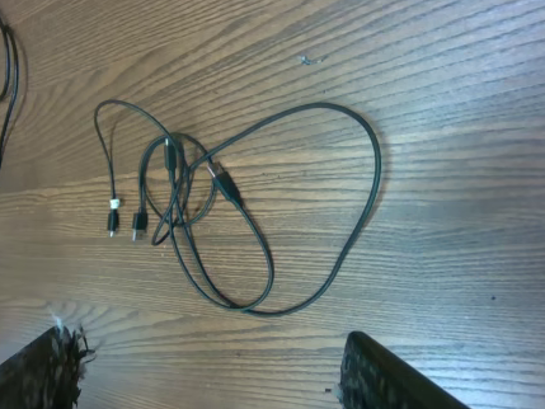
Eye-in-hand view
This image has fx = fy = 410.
I need to know whether the small connector seen at (141,219) is less than 30 cm from the hand's fingertips. (Y/N)
Answer:
N
